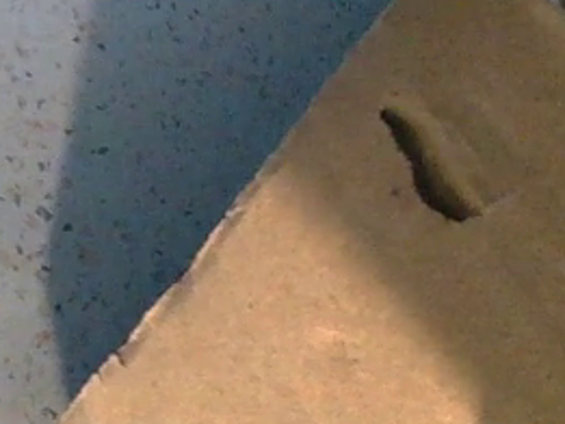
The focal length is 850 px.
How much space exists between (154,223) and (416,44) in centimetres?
17.5

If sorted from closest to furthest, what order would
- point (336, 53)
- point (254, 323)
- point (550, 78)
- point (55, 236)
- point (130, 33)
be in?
point (550, 78)
point (254, 323)
point (55, 236)
point (130, 33)
point (336, 53)

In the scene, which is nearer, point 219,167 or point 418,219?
point 418,219

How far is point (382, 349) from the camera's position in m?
0.092

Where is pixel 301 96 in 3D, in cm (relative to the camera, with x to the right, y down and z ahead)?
(0.7, -4.1, 31.0)

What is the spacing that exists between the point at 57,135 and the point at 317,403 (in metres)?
0.150

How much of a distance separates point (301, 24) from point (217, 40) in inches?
1.86

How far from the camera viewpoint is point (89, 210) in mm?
231

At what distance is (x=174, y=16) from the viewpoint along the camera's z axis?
0.270 metres

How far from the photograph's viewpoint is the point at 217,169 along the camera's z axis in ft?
0.887

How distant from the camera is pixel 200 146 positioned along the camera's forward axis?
267mm

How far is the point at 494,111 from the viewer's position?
0.253ft

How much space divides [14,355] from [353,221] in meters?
0.141

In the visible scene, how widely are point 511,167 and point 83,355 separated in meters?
0.165

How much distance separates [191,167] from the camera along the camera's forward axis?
26.2 centimetres

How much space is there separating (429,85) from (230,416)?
0.056m

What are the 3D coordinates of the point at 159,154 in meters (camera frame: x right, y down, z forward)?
(-0.037, -0.017, 0.254)

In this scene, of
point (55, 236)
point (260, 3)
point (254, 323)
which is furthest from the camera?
point (260, 3)

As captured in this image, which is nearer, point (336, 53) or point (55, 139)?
point (55, 139)

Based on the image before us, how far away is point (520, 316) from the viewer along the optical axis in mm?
81

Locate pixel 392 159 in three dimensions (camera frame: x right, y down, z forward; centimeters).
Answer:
(1.1, -0.5, 8.5)

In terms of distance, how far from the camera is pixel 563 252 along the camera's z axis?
0.077 metres
